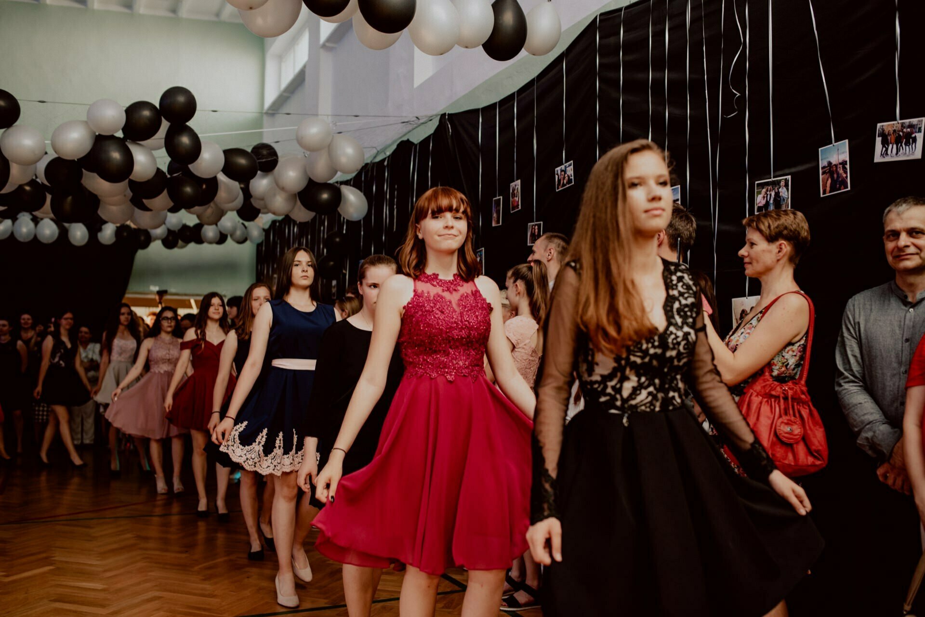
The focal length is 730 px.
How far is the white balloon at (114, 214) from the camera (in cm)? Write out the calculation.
Edge pixels: (98, 213), (133, 213)
Actual span: about 33.9 cm
Span in the image = 133 - 98 = 35 px
Distance from the camera = focal length * actual span / span in the image = 730 * 33.9 / 35 = 707.1 cm
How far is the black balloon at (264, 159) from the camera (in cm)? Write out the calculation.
Edge pixels: (259, 143), (272, 171)
Actual span: about 31.3 cm
Span in the image = sqrt((272 - 259)^2 + (171 - 143)^2) = 31 px
Distance from the camera = focal length * actual span / span in the image = 730 * 31.3 / 31 = 737.1 cm
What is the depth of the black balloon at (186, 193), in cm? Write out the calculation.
Edge pixels: (182, 173), (182, 208)
Actual span: about 32.8 cm
Span in the image = 208 - 173 = 35 px
Distance from the camera = focal length * actual span / span in the image = 730 * 32.8 / 35 = 684.1 cm
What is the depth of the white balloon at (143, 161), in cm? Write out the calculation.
Edge pixels: (139, 143), (139, 181)
Actual span: about 32.5 cm
Span in the image = 181 - 143 = 38 px
Distance from the camera = focal length * actual span / span in the image = 730 * 32.5 / 38 = 624.3 cm
